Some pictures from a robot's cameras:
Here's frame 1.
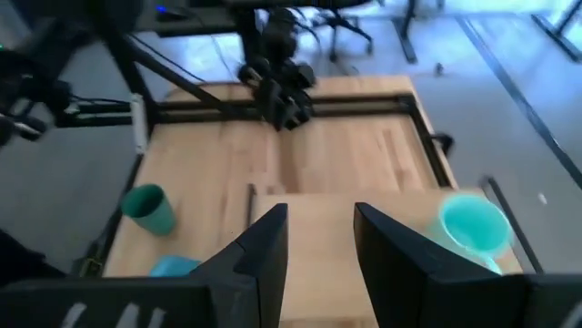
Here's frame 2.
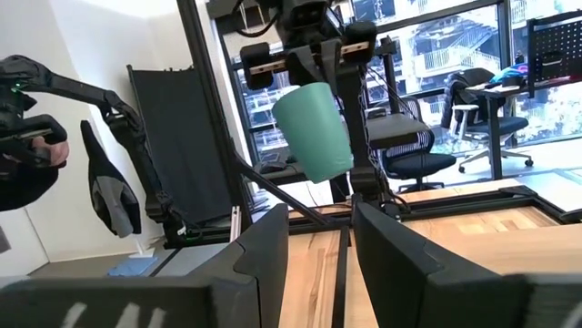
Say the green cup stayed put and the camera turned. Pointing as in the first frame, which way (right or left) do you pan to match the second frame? left
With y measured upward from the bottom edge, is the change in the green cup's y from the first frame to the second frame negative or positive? positive
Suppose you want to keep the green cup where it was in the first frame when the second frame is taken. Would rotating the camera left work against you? yes
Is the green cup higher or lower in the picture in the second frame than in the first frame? higher
